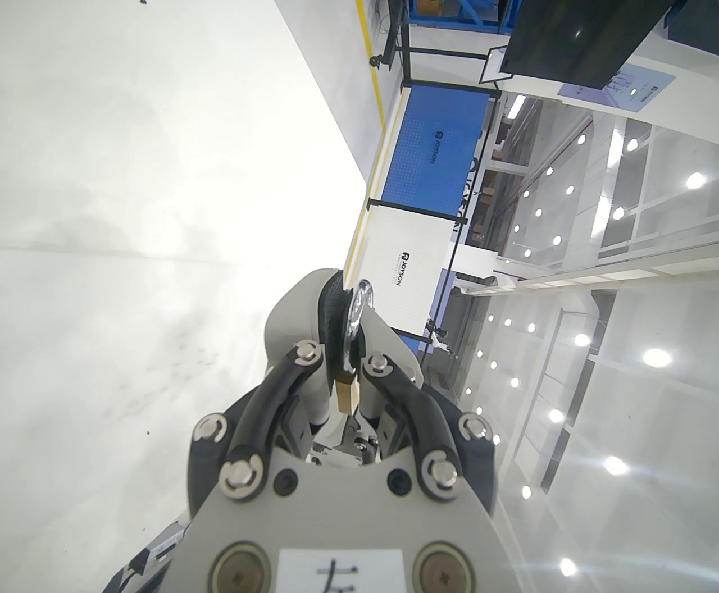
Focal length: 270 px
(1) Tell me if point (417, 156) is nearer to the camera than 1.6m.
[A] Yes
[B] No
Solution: B
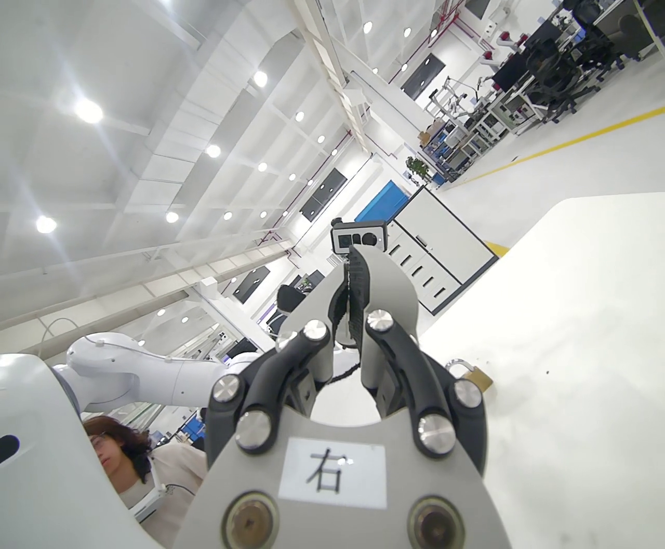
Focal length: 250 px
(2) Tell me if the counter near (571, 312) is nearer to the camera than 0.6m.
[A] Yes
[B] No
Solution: A
